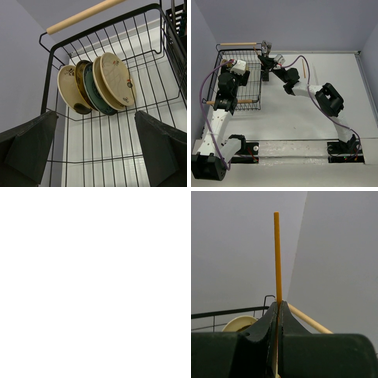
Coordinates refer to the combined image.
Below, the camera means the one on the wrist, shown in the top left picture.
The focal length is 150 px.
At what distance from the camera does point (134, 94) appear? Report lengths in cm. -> Around 42.6cm.
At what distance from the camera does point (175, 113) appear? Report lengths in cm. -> Around 36.2cm.
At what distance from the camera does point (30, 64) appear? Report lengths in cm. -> Around 47.3cm.
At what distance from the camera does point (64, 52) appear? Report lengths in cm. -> Around 64.6cm.
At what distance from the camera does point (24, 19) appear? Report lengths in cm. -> Around 49.2cm.
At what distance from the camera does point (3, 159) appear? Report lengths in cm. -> Around 7.3cm.
